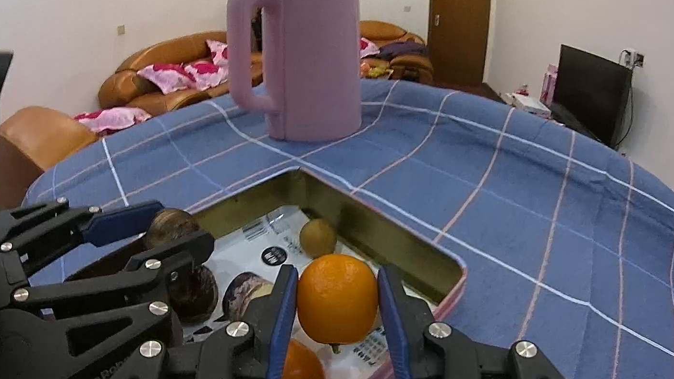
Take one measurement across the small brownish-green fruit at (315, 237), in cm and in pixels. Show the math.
Actual span ~ 2.6 cm
Edge pixels: (299, 242), (335, 232)
Span in pixels = sqrt((335 - 299)**2 + (242 - 232)**2) = 37 px
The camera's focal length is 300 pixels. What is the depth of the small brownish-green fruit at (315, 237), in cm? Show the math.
Depth = focal length * actual span / span in pixels = 300 * 2.6 / 37 = 21.1 cm
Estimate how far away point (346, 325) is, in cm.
10.6
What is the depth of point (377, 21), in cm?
346.4
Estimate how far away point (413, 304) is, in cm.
8.9
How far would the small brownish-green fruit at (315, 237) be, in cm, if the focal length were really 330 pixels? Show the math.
Depth = focal length * actual span / span in pixels = 330 * 2.6 / 37 = 23.2 cm
